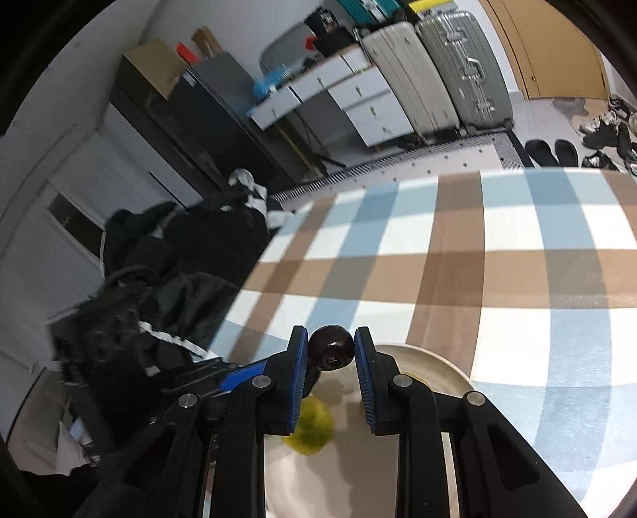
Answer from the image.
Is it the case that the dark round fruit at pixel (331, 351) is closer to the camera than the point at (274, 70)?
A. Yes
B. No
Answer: A.
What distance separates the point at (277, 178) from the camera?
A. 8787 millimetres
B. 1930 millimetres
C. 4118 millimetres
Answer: B.
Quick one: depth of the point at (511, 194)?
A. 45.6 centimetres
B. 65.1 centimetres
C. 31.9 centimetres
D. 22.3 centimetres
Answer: D.
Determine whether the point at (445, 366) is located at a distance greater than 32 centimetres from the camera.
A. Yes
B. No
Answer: B.
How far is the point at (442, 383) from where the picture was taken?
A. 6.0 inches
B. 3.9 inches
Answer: A.
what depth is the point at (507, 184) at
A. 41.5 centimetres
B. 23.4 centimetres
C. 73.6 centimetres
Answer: B.
